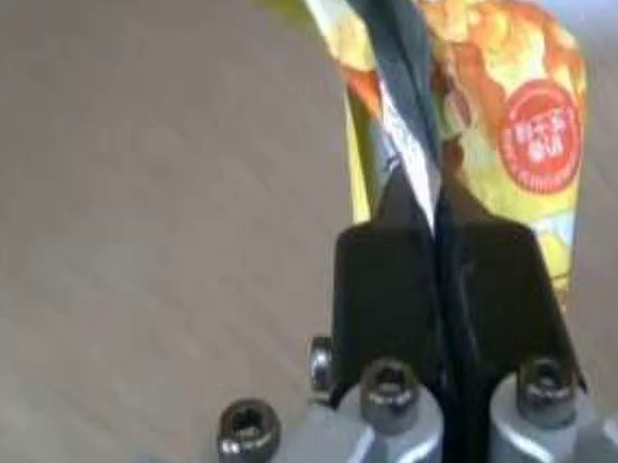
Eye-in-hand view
what is distance between the spot at <214, 88> and the yellow-orange wrapper @ <495, 110>
Report lengths in cm.
Answer: 37.9 cm
What's farther from the viewpoint: the spot at <44, 346> or the yellow-orange wrapper @ <495, 110>?
Answer: The spot at <44, 346>
depth from camera for the spot at <594, 287>
Report lengths in cm.
Answer: 33.4 cm
